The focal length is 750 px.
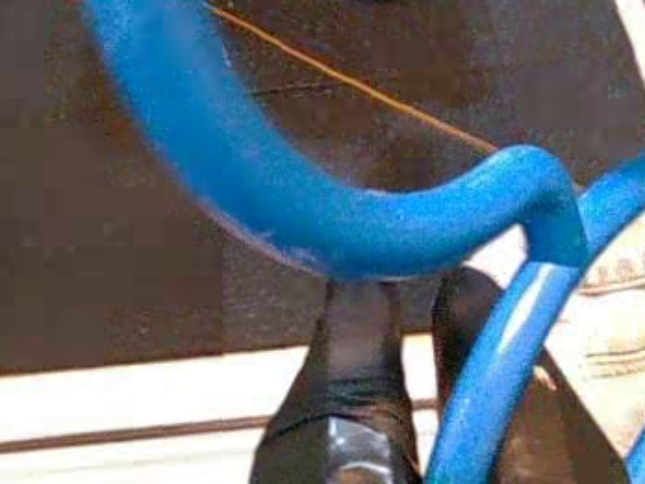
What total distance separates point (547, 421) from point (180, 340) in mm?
945

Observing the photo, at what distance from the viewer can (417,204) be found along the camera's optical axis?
0.063m

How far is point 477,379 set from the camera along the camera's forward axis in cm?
7.0

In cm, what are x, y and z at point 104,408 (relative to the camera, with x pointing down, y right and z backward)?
(20.9, -27.3, -95.5)

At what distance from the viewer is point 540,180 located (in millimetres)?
67

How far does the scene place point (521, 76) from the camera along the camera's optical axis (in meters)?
1.136

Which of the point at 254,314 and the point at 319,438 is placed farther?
the point at 254,314

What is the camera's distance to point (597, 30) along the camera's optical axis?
1.161m

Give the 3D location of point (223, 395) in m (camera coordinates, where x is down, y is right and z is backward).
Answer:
(0.192, -0.123, -0.947)

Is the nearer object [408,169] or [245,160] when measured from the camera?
[245,160]

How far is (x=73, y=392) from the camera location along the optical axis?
38.19 inches

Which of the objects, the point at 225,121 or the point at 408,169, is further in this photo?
the point at 408,169

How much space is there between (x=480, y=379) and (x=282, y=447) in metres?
0.019

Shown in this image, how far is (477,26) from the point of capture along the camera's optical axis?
120.2 cm

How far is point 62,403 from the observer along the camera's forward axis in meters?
0.965

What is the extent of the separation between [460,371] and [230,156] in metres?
0.031

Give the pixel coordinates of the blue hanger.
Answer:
(490, 329)
